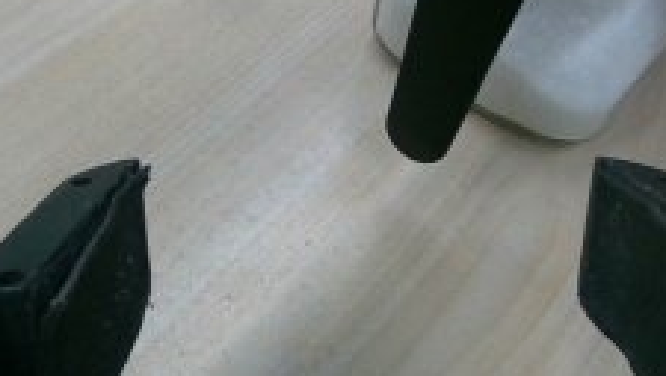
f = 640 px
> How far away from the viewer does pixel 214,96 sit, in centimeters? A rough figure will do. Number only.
17
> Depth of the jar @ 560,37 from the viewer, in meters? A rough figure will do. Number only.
0.14
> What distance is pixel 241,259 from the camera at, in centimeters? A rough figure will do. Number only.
15
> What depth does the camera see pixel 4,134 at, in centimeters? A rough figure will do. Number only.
16
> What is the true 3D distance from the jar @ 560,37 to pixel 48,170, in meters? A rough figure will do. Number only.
0.12
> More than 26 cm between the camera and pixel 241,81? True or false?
False
